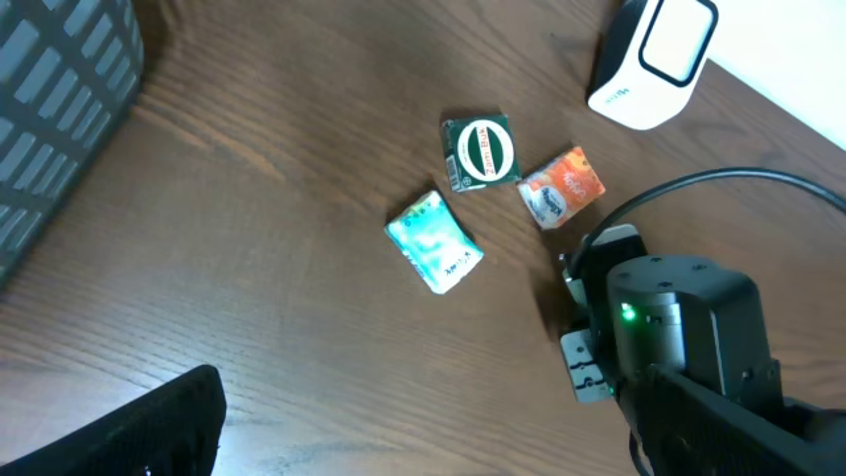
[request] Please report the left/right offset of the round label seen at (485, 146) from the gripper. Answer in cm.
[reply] 5.4 cm to the right
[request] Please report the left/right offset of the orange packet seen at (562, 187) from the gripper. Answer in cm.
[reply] 13.1 cm to the right
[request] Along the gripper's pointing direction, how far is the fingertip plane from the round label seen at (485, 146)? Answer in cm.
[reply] 32.0 cm
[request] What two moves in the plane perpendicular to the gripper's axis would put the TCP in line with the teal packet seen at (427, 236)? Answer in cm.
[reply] 0.1 cm to the right / 8.4 cm down
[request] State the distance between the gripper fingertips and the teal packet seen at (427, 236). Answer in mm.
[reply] 267 mm
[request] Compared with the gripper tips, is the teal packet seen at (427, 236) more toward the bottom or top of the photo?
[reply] top
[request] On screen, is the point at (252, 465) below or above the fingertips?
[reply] below
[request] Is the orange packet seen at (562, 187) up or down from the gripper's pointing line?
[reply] down
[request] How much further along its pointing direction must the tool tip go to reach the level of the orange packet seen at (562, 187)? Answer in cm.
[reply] 32.4 cm
